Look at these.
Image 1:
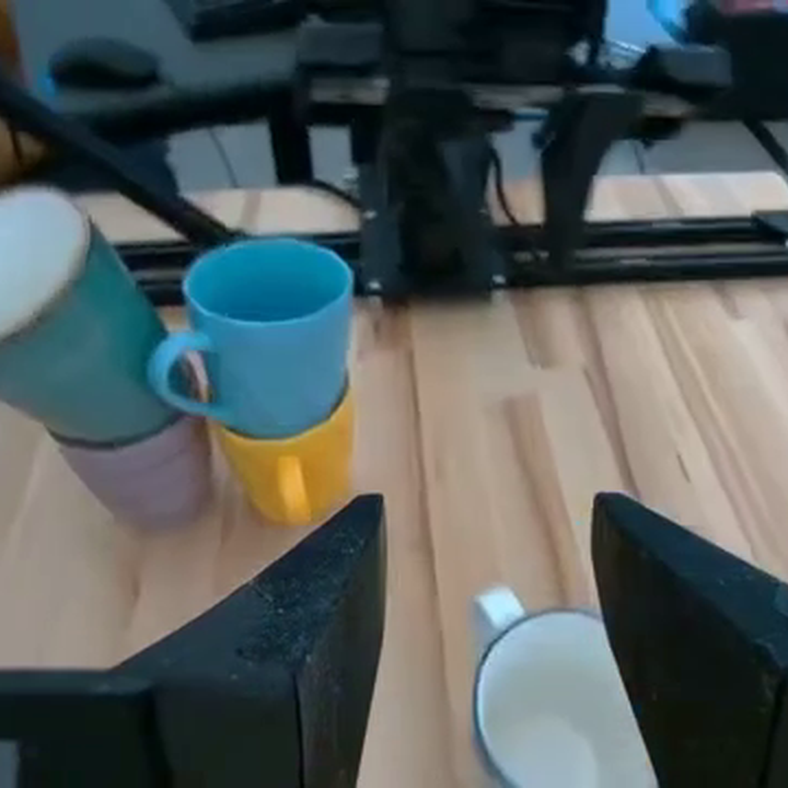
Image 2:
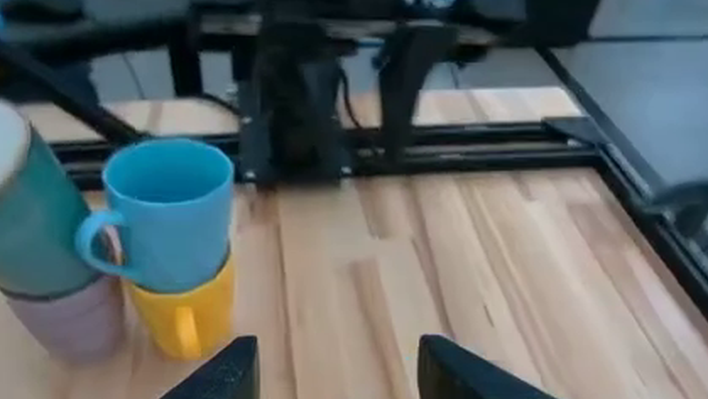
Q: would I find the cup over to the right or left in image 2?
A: left
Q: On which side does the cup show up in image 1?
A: left
